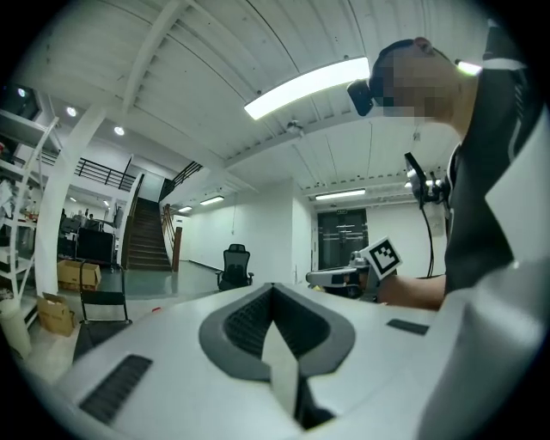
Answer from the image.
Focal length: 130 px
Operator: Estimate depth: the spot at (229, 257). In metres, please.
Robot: The depth is 2.423 m.
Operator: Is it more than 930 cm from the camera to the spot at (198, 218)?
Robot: no
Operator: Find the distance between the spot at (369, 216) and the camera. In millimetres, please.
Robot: The camera is 4204 mm from the spot at (369, 216).
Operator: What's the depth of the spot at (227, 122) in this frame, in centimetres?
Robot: Estimated at 160.7 cm.
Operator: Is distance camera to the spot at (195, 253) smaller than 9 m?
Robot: yes
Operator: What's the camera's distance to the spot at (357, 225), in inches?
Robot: 173.4 in or so.
